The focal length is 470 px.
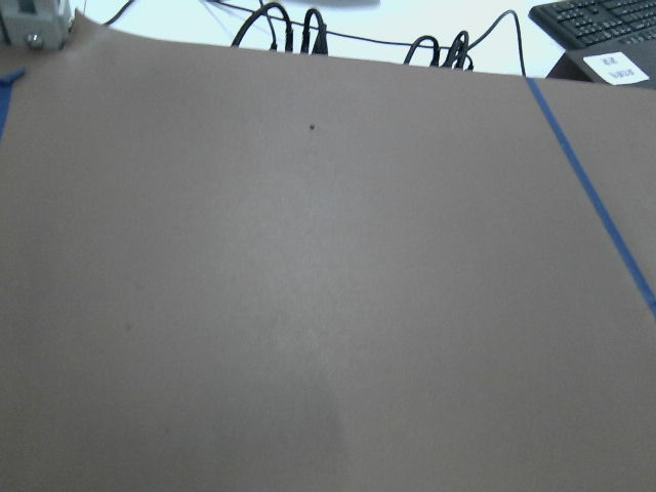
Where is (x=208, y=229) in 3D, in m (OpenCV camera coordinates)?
(-0.067, -0.009, 0.263)

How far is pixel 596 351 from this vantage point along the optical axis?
0.933 feet

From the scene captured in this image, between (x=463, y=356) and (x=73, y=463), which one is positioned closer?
(x=73, y=463)

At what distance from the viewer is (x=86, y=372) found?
209mm

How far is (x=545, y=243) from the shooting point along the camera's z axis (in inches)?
12.71

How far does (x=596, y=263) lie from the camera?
32.5cm

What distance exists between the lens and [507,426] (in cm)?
24.4

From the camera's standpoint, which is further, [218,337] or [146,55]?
[146,55]

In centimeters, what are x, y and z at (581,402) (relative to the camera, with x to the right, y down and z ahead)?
(14.0, 8.8, 26.3)

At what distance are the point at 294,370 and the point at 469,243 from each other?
0.475 feet

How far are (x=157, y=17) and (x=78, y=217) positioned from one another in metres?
0.361

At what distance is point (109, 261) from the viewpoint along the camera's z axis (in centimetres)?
23.9

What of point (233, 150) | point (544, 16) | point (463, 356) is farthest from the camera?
point (544, 16)

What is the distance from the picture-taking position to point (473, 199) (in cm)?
32.9

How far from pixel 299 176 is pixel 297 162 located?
0.012 meters

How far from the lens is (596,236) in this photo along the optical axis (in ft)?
1.114

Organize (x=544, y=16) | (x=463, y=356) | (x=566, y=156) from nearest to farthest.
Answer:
(x=463, y=356) < (x=566, y=156) < (x=544, y=16)

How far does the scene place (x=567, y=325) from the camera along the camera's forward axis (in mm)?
290

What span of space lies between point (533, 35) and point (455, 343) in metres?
0.620

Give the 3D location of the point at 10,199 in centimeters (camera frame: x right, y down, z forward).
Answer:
(-16.4, -2.3, 24.4)

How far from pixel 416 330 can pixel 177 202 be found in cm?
15.1

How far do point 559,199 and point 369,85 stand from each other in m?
0.167
